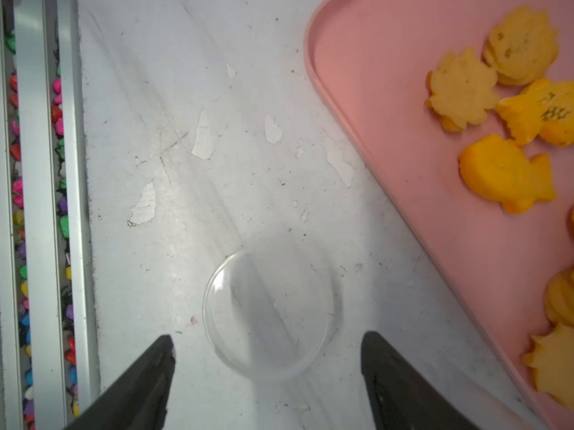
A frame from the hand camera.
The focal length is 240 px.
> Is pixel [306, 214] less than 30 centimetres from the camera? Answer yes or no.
Yes.
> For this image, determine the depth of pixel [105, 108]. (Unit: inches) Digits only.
5.9
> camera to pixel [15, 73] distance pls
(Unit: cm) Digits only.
14.9
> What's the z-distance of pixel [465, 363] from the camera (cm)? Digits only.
17.1
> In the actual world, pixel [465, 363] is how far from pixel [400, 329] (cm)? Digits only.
4.7
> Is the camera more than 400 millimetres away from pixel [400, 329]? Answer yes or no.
No.
